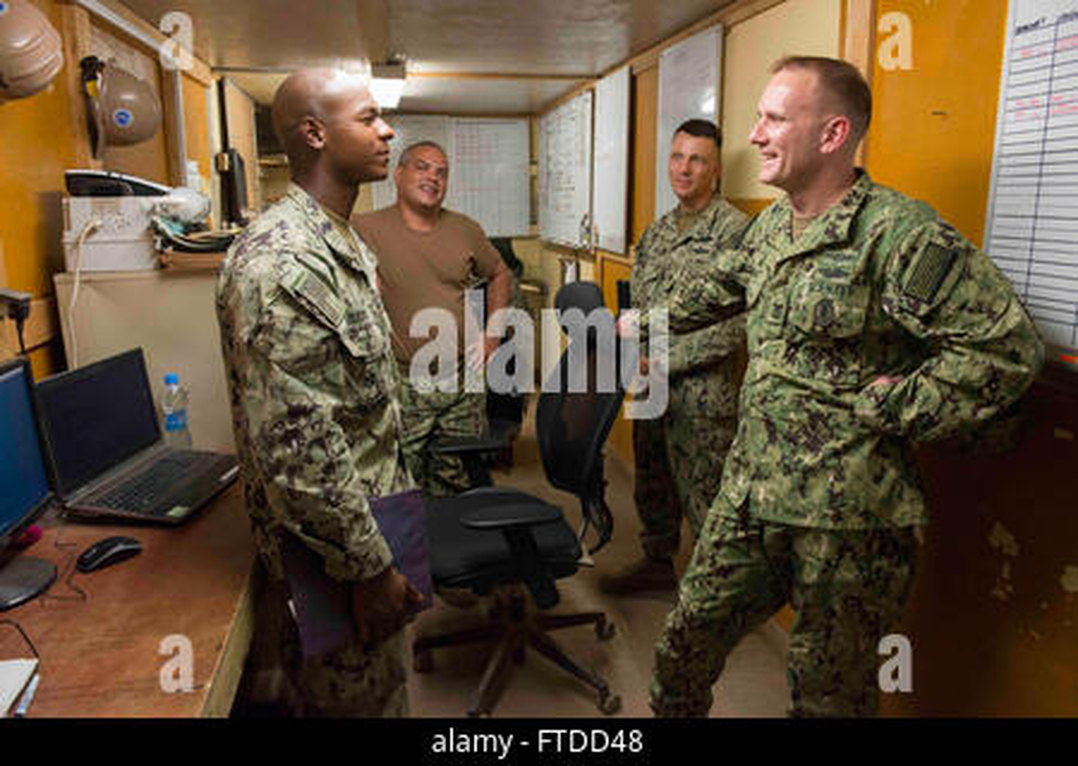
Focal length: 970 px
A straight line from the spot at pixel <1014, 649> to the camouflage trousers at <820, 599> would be 39 cm long.
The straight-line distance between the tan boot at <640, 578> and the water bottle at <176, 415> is 155 cm.
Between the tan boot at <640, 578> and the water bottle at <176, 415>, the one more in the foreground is the water bottle.
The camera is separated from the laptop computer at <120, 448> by 207 cm.
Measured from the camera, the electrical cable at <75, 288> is 228 cm away.
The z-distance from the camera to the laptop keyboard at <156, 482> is 206 cm.
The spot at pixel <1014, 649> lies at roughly 188 cm from the camera.
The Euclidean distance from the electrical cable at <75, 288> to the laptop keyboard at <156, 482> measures 56 cm.
